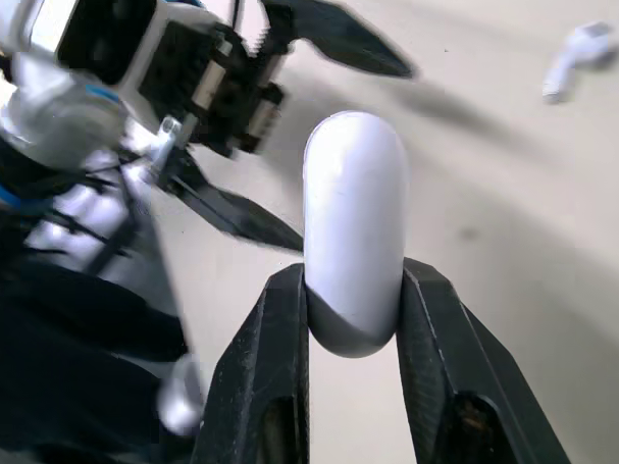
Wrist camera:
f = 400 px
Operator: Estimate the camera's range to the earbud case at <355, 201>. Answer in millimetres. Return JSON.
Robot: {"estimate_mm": 75}
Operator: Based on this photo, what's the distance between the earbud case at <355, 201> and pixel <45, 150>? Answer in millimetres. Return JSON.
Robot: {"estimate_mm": 256}
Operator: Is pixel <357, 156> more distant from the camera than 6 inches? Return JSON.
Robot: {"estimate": false}
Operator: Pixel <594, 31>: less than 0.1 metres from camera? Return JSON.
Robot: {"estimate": false}
